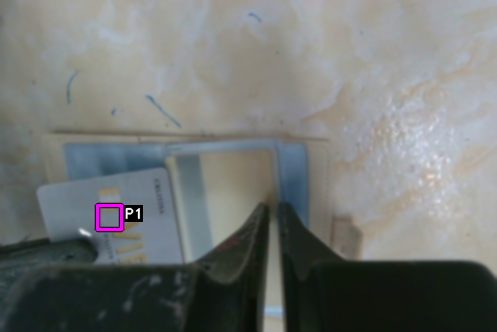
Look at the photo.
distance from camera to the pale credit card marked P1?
14.4cm
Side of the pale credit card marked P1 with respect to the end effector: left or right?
Left
